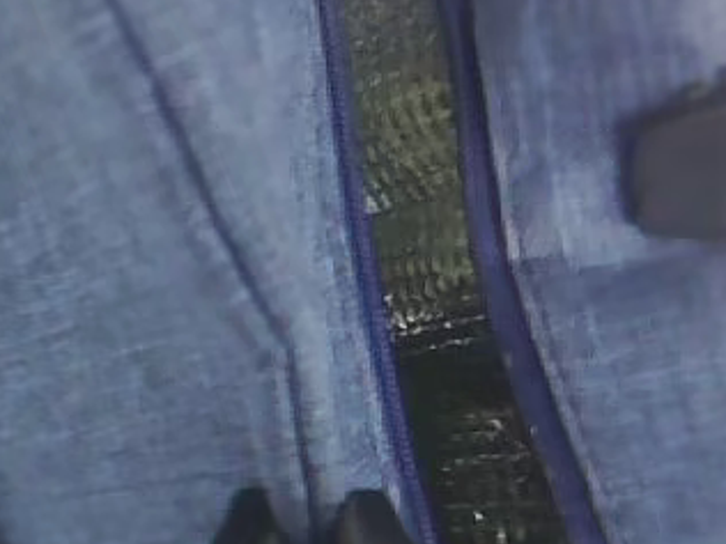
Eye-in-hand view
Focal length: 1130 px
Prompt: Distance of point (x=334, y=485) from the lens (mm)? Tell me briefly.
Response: Point (x=334, y=485) sits 108 mm from the camera.

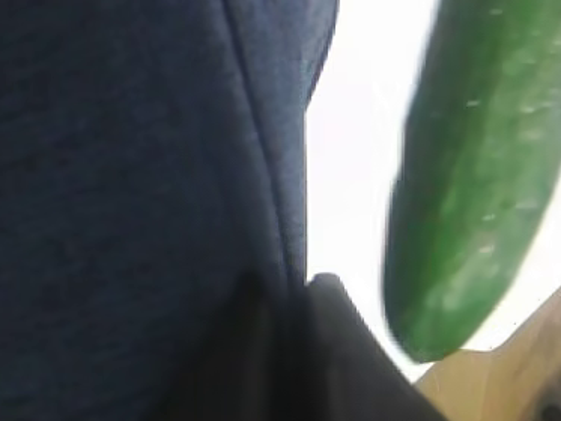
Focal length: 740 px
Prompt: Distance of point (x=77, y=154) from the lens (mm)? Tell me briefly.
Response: Point (x=77, y=154) sits 110 mm from the camera.

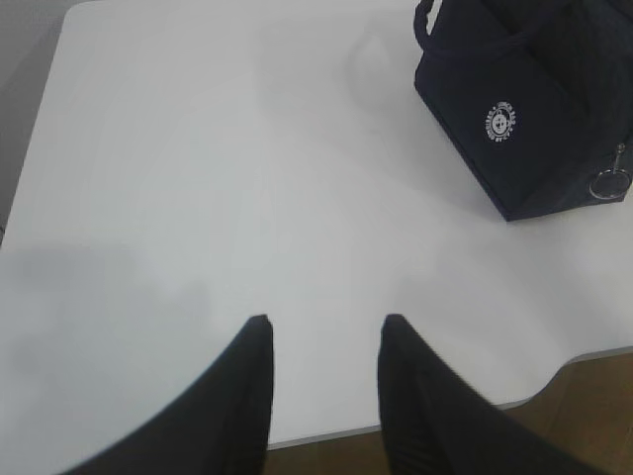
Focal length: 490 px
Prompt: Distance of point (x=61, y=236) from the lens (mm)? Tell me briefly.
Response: Point (x=61, y=236) sits 445 mm from the camera.

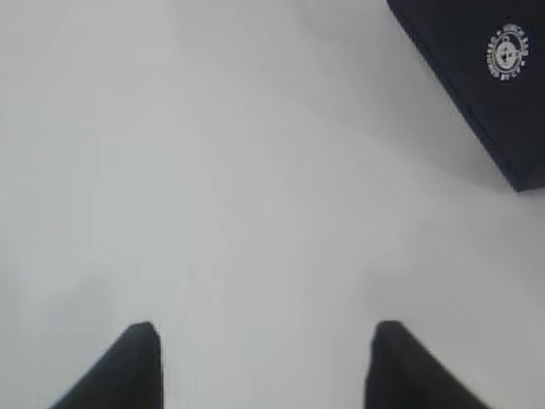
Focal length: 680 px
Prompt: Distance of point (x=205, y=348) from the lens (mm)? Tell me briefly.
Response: Point (x=205, y=348) sits 382 mm from the camera.

